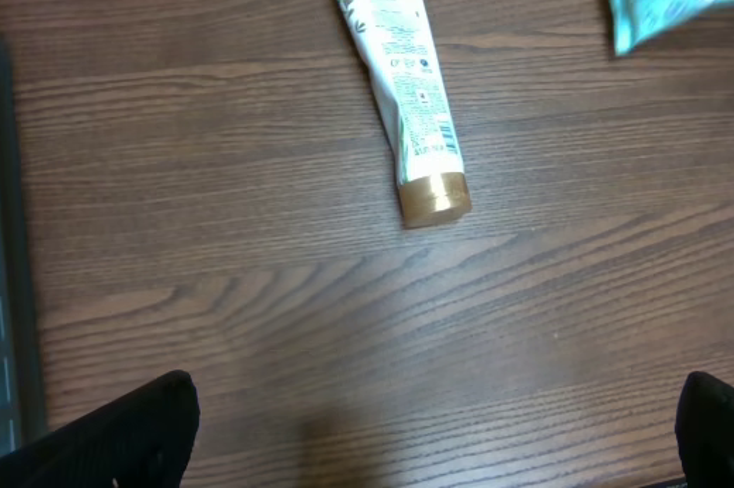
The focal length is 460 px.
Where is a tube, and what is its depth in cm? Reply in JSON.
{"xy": [381, 3], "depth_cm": 33.1}
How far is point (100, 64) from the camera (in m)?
0.335
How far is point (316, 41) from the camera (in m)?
0.354
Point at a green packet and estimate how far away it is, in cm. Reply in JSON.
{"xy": [655, 3], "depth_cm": 34.6}
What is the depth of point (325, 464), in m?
0.327
